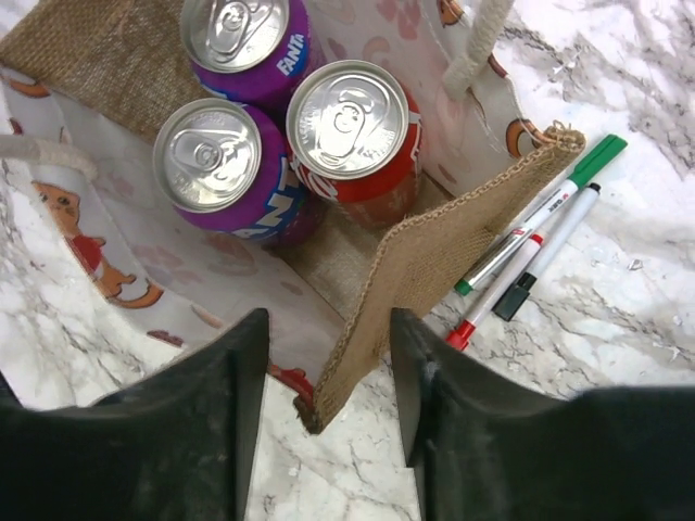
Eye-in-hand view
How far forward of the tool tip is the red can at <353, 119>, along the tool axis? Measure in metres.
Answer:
0.085 metres
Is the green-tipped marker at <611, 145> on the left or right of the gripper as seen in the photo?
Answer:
Right
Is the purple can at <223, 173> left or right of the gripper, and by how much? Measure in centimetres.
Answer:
Left: 5.0 centimetres
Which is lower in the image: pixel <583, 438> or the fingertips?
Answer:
Pixel <583, 438>
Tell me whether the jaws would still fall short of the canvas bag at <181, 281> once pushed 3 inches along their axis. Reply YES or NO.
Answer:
NO
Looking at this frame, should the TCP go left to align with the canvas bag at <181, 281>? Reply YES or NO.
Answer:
YES
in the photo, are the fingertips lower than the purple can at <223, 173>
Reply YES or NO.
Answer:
YES
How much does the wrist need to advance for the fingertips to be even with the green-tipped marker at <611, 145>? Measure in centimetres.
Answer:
14.4 centimetres
